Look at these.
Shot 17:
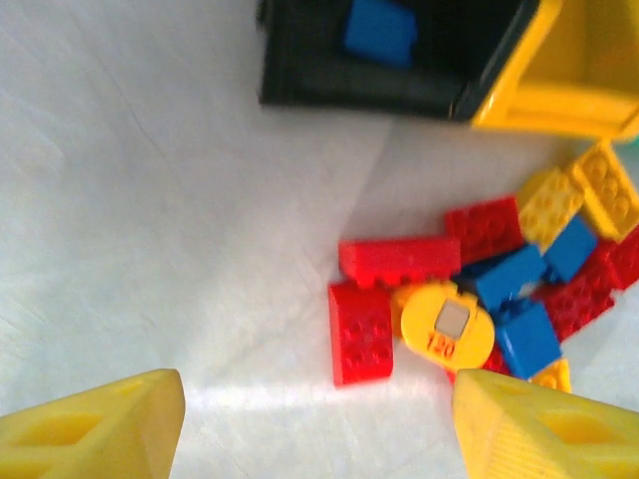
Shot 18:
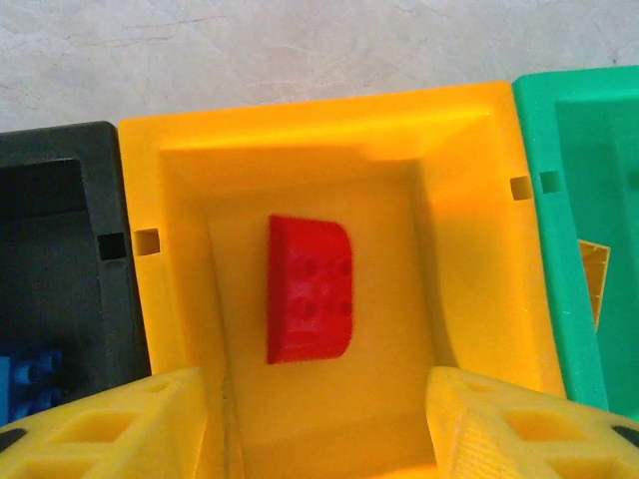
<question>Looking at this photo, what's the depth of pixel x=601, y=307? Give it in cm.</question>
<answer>20.6cm or so.</answer>
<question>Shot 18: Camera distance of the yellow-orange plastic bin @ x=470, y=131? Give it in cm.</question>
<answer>13.2cm from the camera.</answer>
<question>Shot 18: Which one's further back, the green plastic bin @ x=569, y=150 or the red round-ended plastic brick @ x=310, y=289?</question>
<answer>The green plastic bin is the more distant one.</answer>
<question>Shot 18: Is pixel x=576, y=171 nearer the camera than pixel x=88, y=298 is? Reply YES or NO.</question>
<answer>NO</answer>
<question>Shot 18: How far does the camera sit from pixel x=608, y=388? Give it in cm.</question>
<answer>Around 20.6cm.</answer>
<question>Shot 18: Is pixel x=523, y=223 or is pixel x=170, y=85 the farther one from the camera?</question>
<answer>I think pixel x=170, y=85.</answer>
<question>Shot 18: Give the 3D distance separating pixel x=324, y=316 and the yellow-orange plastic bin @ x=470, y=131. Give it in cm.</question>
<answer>Straight line: 8.3cm.</answer>
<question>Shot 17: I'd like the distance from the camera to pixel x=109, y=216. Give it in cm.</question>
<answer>I'd estimate 20.4cm.</answer>
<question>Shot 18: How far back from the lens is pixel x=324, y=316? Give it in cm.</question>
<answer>Looks like 14.6cm.</answer>
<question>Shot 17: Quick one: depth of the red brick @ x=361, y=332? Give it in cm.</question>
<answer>22.0cm or so.</answer>
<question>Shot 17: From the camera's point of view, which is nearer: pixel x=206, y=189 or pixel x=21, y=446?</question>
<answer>Looks like pixel x=21, y=446.</answer>
